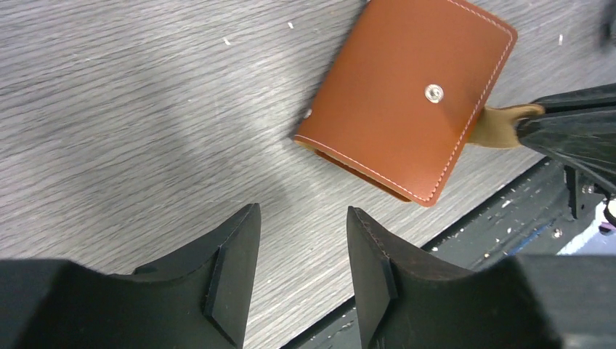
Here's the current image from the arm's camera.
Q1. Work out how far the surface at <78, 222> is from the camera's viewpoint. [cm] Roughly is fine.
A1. 13 cm

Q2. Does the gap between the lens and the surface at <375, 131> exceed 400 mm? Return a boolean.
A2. false

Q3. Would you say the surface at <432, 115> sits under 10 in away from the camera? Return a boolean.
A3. true

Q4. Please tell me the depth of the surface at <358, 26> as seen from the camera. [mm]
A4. 168 mm

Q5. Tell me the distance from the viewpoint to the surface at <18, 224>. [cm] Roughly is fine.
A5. 13 cm

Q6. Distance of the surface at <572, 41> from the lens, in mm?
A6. 275 mm

